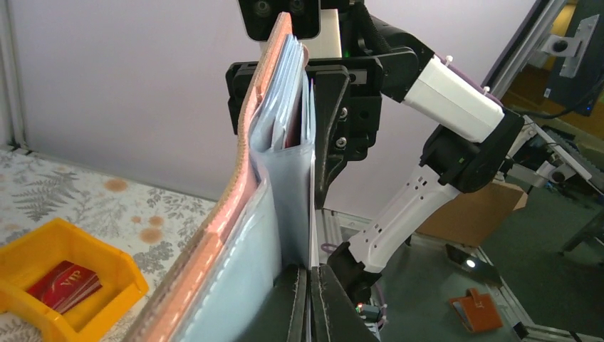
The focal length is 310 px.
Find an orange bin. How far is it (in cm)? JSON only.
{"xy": [57, 242], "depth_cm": 49.0}
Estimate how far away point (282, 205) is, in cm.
9.9
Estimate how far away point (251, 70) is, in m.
0.187
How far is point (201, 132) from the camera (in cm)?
74.3
